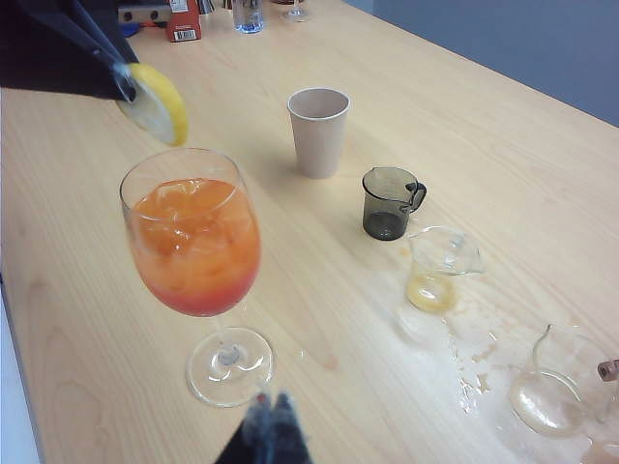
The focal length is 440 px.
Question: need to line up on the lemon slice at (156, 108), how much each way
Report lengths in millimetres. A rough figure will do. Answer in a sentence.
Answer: Correction is 74 mm to the left and 18 mm up.

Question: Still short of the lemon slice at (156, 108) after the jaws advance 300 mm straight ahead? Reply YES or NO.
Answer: NO

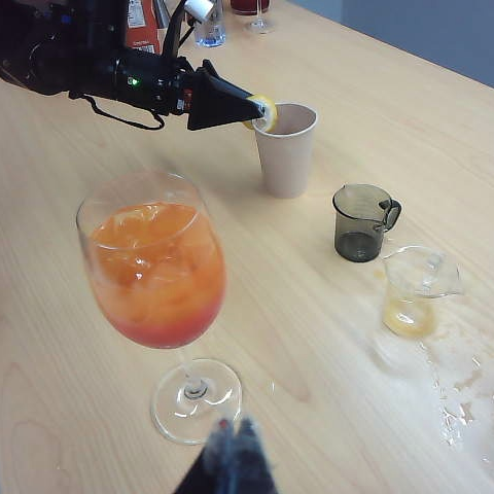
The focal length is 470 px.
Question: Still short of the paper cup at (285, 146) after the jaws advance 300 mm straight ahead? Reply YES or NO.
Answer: YES

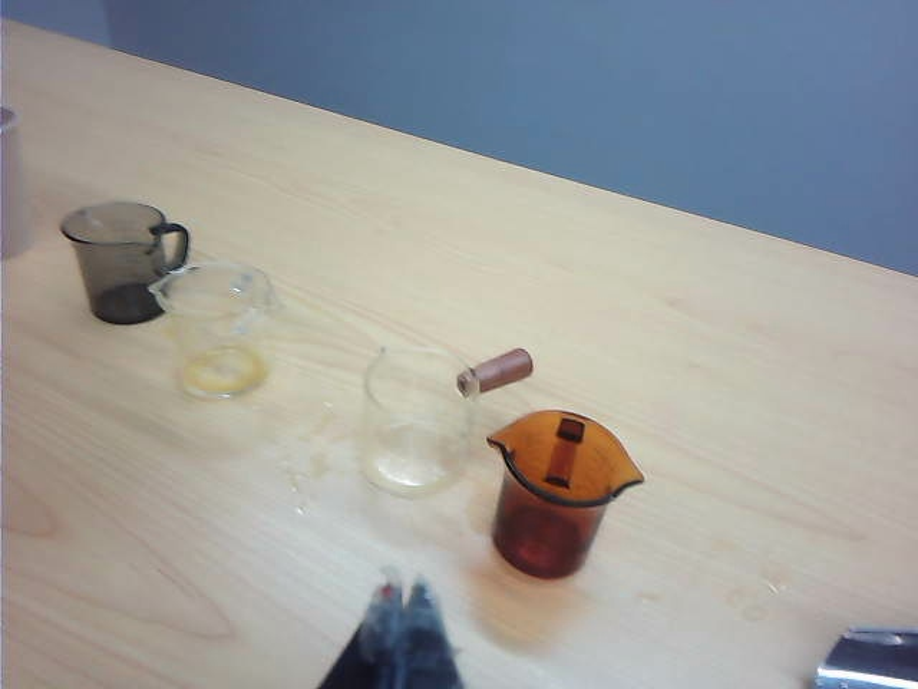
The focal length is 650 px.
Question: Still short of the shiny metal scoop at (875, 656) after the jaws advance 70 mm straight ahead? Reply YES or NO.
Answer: YES

